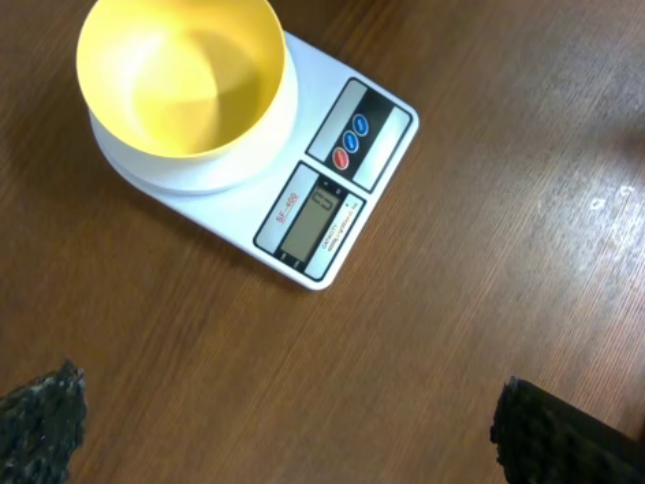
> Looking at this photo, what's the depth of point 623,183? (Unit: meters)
0.356 m
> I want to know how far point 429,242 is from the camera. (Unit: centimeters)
33.6 cm
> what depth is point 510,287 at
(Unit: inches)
13.3 in
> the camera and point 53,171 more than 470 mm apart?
no
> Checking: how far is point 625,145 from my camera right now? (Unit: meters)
0.360 m
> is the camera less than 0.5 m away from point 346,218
yes
